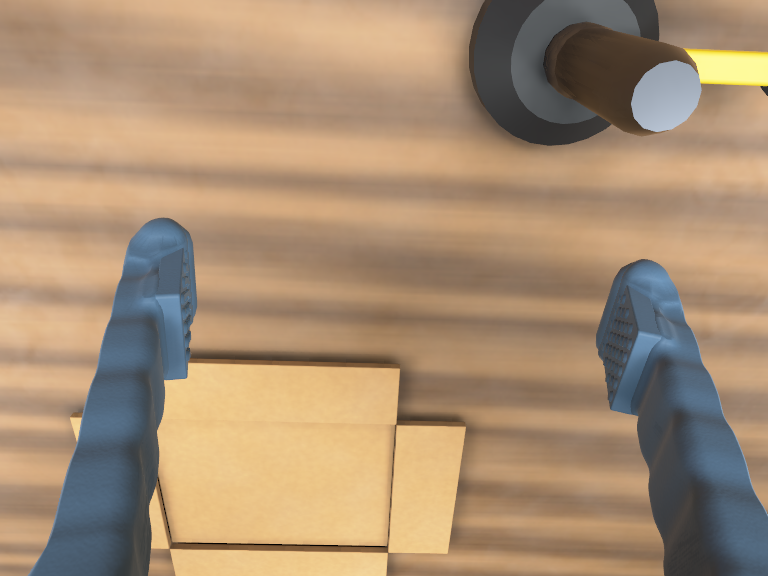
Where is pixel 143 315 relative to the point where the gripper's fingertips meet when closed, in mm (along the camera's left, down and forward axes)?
(61, 7, -47)

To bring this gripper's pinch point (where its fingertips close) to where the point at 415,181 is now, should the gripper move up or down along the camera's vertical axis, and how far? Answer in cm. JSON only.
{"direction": "up", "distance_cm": 6.1}

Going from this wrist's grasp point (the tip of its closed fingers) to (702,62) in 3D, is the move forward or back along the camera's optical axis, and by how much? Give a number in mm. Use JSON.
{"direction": "forward", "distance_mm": 75}

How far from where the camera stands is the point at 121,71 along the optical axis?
299 mm

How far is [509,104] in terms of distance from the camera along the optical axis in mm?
279

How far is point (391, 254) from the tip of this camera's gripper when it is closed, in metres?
0.177

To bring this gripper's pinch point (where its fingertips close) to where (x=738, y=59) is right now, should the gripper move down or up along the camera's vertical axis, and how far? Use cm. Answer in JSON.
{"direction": "up", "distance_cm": 10.0}

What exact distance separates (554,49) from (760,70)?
9.4 cm

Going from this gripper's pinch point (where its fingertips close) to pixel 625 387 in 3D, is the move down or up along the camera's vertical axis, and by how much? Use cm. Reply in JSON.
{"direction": "down", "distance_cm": 2.7}

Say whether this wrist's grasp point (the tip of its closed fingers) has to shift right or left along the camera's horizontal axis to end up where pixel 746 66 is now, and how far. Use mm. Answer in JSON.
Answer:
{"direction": "right", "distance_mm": 155}

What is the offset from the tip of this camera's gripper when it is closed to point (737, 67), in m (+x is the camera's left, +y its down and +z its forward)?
(-0.151, -0.097, 0.076)

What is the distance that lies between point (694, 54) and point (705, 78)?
0.041ft

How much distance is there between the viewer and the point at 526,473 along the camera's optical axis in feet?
1.459

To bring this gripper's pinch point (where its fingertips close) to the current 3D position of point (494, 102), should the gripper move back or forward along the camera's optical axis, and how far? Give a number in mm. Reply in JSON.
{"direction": "forward", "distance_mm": 108}

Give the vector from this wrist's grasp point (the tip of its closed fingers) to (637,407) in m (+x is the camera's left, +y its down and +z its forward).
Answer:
(-0.059, 0.032, -0.032)

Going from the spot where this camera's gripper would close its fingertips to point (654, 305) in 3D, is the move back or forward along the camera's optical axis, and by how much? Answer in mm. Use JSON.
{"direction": "back", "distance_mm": 23}

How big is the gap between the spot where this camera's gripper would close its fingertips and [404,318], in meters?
0.199

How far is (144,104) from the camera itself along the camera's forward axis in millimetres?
307

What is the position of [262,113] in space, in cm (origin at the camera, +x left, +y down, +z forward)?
(6.6, -9.5, 31.0)
